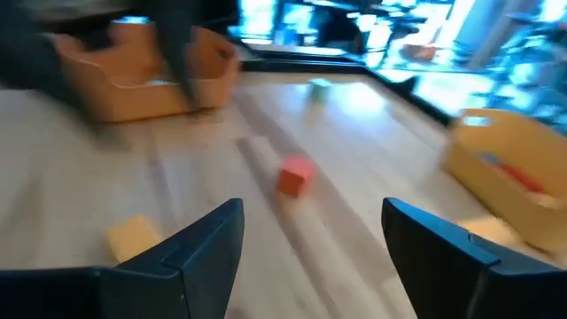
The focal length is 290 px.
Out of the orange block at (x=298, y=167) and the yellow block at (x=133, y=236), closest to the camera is the yellow block.
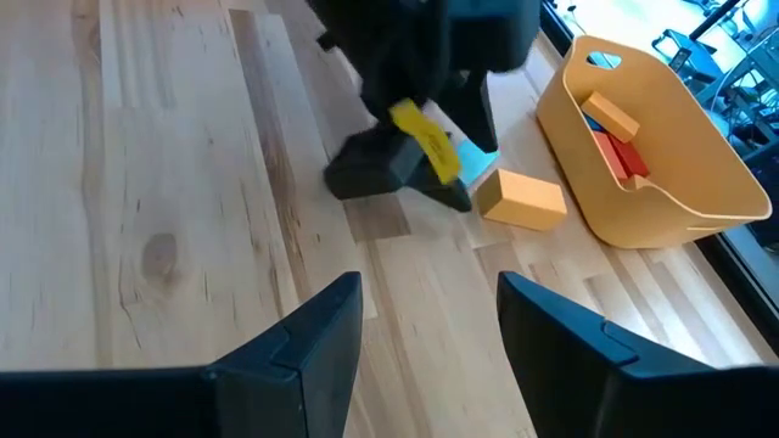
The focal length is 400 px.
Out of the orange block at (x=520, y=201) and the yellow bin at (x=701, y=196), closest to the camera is the orange block.
